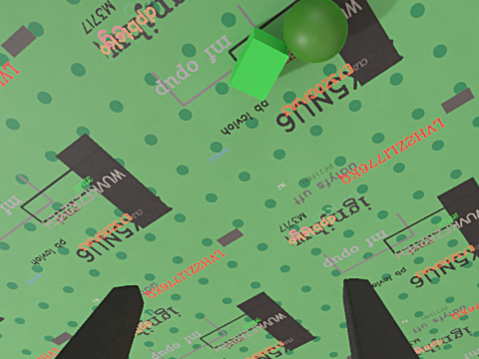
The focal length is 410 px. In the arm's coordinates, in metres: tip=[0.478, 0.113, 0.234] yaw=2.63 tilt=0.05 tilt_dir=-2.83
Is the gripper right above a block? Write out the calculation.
Block: at (258, 64)
Spot straight below the gripper: (253, 67)
Error right in the image: about 0.003 m
Error up in the image: about 0.002 m
Image right, in the arm's axes = (cos(yaw), sin(yaw)) = (cos(2.63), sin(2.63)) = (-0.872, 0.490)
Image up, in the arm's axes = (-sin(yaw), cos(yaw)) = (-0.490, -0.872)
Move = error right * image right + error up * image up = 0.003 * (-0.872, 0.490) + 0.002 * (-0.490, -0.872) = (-0.004, 0.000) m
Target = tip + move = (0.478, 0.113) + (-0.004, 0.000) = (0.474, 0.113) m
Length of the move = sqrt((-0.004)^2 + 0.000^2) = 0.004 m
Lined up (within 0.02 m)? 0.004 < 0.02, so yes
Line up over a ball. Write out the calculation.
Ball: at (315, 29)
Spot straight below the gripper: (253, 67)
Error right in the image: about 0.038 m
Error up in the image: about 0.025 m
Image right, in the arm's axes = (cos(yaw), sin(yaw)) = (cos(2.63), sin(2.63)) = (-0.872, 0.490)
Image up, in the arm's axes = (-sin(yaw), cos(yaw)) = (-0.490, -0.872)
Move = error right * image right + error up * image up = 0.038 * (-0.872, 0.490) + 0.025 * (-0.490, -0.872) = (-0.045, -0.003) m
Target = tip + move = (0.478, 0.113) + (-0.045, -0.003) = (0.433, 0.110) m
Length of the move = sqrt((-0.045)^2 + (-0.003)^2) = 0.045 m
Lined up before moving (within 0.02 m)? 0.045 >= 0.02, so no
